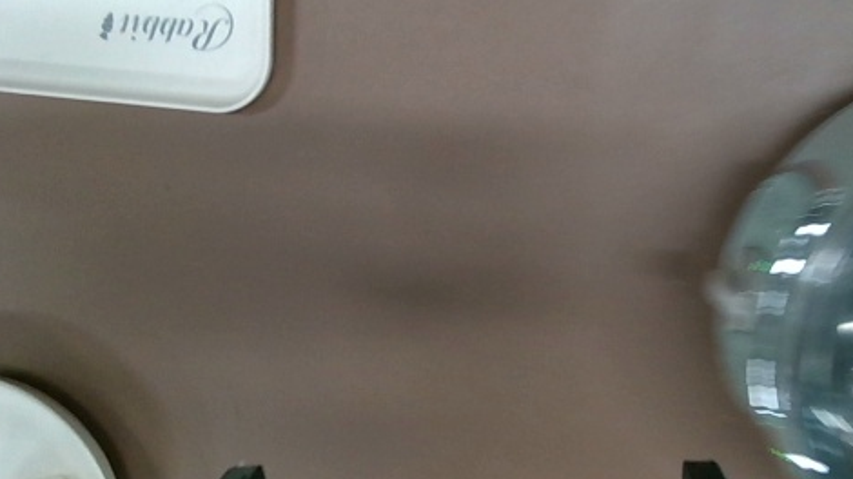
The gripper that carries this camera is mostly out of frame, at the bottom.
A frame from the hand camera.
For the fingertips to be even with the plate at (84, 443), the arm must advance 29.6 cm.
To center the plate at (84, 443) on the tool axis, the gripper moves 28.1 cm left and 12.6 cm down.
